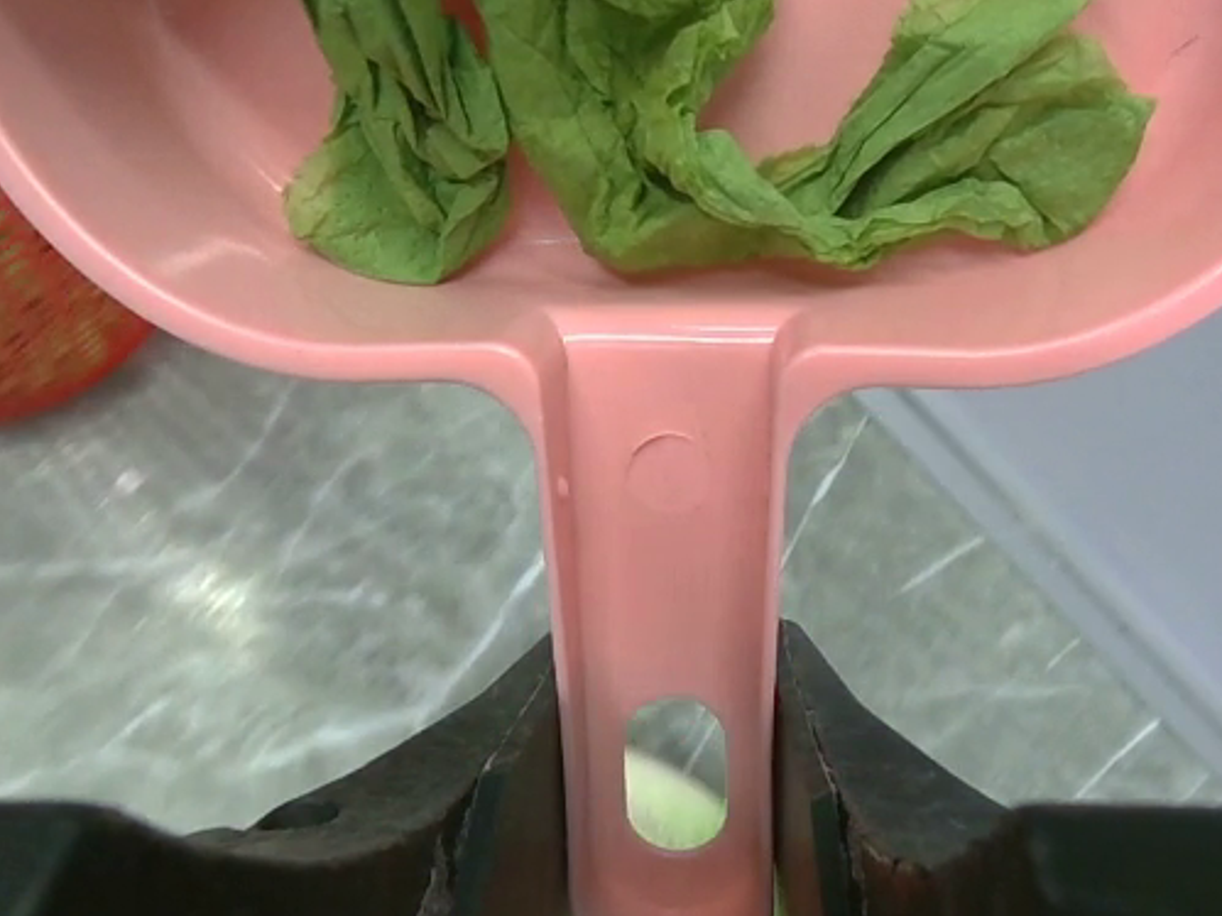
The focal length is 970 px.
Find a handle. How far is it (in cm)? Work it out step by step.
Location: (659, 449)
Edge pixels: (556, 643), (774, 651)
Span in the image = sqrt((774 - 556)^2 + (651 - 643)^2) = 218 px
True span ≈ 2.6 cm
Depth = focal length * true span / span in the image = 970 * 2.6 / 218 = 11.6 cm
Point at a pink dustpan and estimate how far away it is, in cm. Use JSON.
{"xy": [133, 82], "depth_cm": 10.9}
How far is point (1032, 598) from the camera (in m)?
0.528
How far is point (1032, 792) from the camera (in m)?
0.502
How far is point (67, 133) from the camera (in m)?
0.099
